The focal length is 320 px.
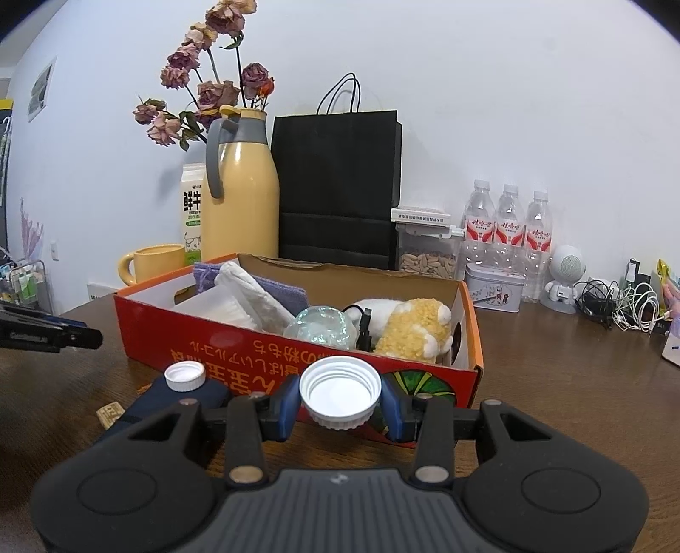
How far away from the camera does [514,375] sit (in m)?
0.292

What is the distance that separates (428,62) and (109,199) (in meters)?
1.071

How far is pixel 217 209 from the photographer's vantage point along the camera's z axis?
448mm

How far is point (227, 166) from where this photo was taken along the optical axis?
43.0 centimetres

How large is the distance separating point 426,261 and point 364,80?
41.9 centimetres

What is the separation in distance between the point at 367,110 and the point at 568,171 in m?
0.446

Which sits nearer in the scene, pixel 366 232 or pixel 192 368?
pixel 192 368

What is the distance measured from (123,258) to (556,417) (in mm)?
650

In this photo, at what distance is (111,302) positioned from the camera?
42.5 cm

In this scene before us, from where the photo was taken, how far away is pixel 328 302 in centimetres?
42.3

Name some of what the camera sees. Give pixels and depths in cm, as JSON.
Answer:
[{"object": "red cardboard box", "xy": [272, 349], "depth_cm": 20.0}, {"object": "black paper bag", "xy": [336, 187], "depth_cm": 53.8}, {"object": "larger white cap", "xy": [339, 390], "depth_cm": 12.8}]

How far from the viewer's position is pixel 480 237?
21.34 inches

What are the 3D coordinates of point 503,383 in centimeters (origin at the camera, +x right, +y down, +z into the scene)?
(16.1, 7.6, 27.8)

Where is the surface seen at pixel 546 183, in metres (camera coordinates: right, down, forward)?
(0.422, -0.254, 0.511)

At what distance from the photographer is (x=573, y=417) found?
21.7 centimetres

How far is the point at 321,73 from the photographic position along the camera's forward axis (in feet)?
1.852

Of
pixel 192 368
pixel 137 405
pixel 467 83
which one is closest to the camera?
pixel 137 405

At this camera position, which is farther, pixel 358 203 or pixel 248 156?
pixel 358 203
